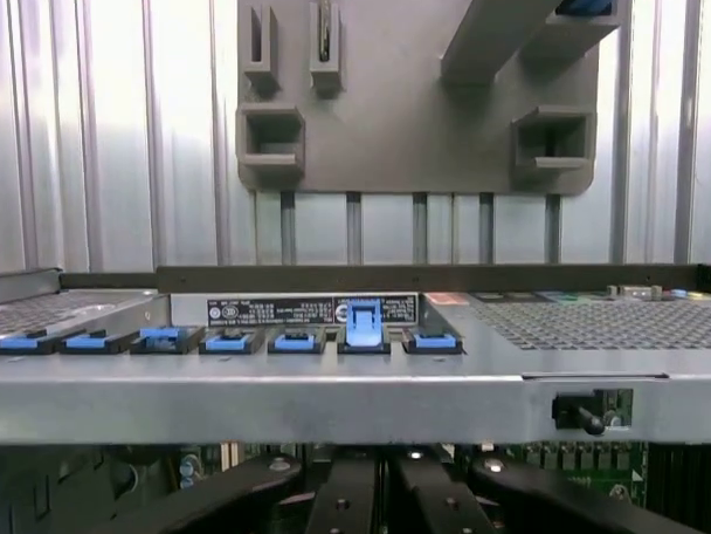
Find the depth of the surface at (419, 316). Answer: Estimated at 26 centimetres.
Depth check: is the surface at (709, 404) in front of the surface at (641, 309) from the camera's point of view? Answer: Yes
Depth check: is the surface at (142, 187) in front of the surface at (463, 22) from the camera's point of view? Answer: No
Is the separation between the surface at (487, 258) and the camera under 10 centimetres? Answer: No
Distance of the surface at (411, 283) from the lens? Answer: Estimated at 26 centimetres.
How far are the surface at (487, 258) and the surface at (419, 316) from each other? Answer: Around 6 centimetres, point to point.
